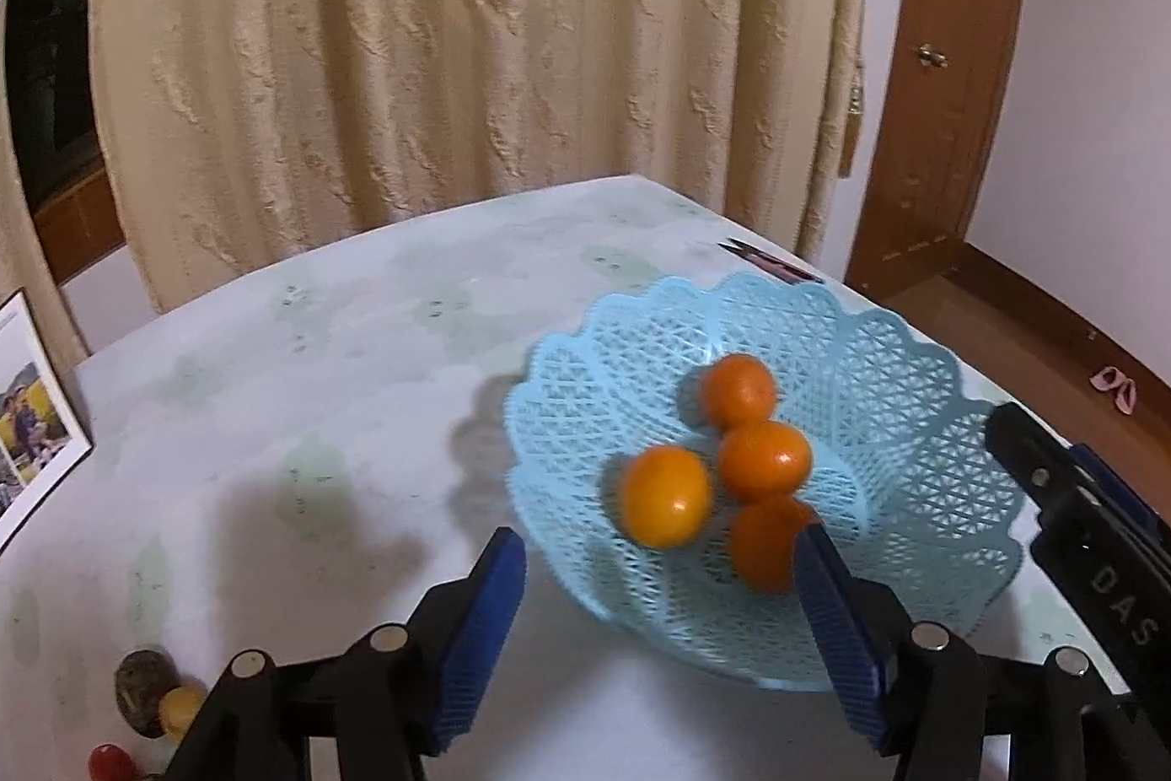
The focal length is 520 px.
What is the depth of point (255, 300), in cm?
32.9
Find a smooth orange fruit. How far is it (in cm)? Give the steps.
Position in the image: (666, 485)
Edges: (659, 445), (671, 547)
Size in the image = √((671 - 659)² + (547 - 445)²) = 103 px
Real size ≈ 4.1 cm
Depth = focal length · real size / size in the image = 520 · 4.1 / 103 = 20.7 cm
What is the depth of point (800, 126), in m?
0.823
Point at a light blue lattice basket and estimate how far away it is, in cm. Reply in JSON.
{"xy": [905, 485], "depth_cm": 22.7}
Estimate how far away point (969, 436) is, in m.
0.211
